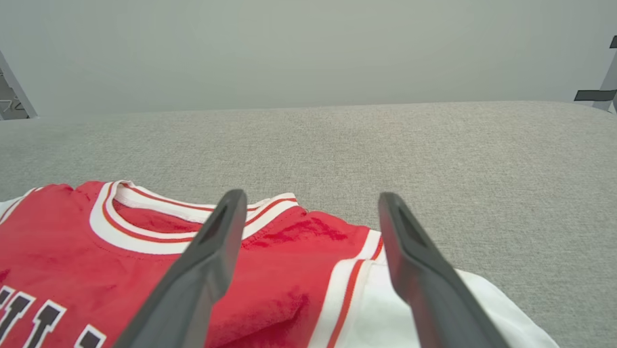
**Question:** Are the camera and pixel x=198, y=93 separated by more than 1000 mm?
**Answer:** nope

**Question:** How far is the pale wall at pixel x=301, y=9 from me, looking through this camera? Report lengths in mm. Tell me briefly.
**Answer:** It's 546 mm away.

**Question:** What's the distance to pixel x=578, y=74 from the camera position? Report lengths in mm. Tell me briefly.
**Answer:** About 560 mm from the camera.

